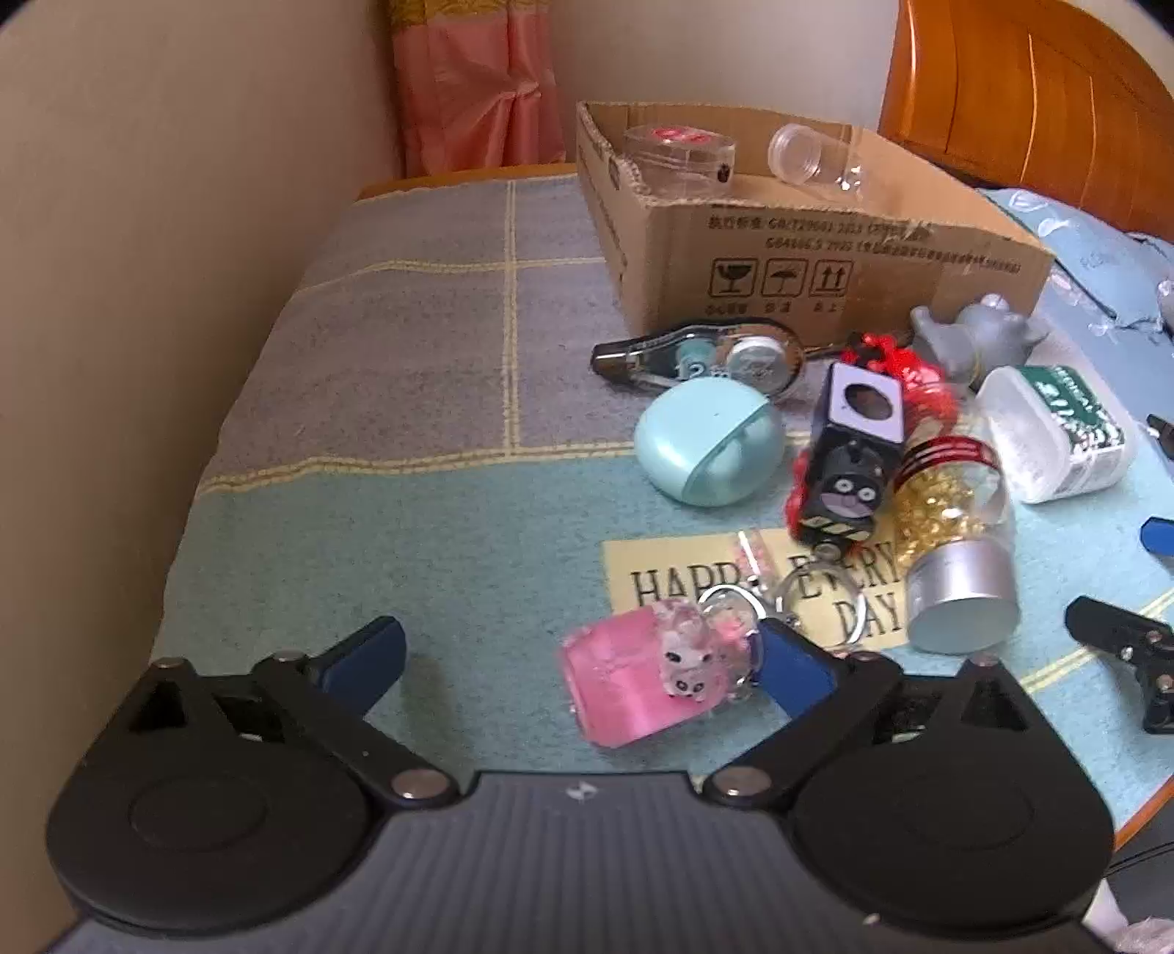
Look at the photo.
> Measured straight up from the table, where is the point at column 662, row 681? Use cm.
2.9
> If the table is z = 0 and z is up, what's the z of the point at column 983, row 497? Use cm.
4.1
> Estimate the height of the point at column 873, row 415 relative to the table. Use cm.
4.7
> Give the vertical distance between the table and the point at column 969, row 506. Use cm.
3.9
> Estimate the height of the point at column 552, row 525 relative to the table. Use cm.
0.0
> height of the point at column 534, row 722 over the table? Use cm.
0.0
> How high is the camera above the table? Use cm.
15.2
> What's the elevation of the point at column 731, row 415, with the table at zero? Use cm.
2.2
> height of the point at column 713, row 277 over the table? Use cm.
4.4
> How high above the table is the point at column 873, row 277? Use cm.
4.8
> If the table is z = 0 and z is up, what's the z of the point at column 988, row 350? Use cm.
3.6
